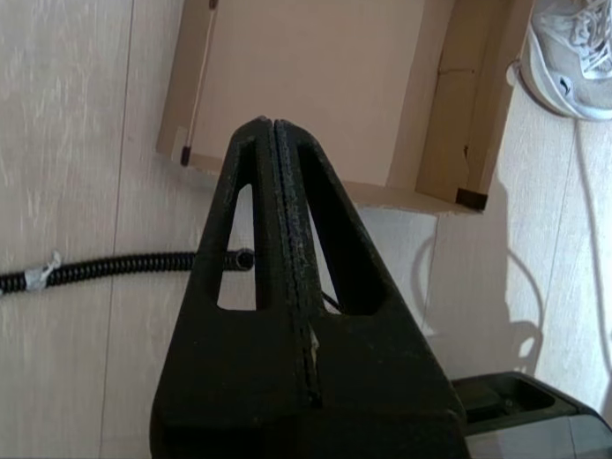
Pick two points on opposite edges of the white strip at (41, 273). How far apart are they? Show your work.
Physical size ≈ 4.3 cm
Endpoints: (25, 286), (61, 260)
Size in pixels = √((61 - 25)² + (286 - 260)²) = 44 px
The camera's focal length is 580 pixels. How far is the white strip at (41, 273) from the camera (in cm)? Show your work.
Depth = focal length · physical size / size in pixels = 580 · 4.3 / 44 = 56.7 cm
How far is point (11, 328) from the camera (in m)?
0.61
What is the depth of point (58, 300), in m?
0.62
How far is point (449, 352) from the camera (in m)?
0.76
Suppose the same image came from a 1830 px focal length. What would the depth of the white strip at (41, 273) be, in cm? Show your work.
Depth = focal length · physical size / size in pixels = 1830 · 4.3 / 44 = 178.8 cm
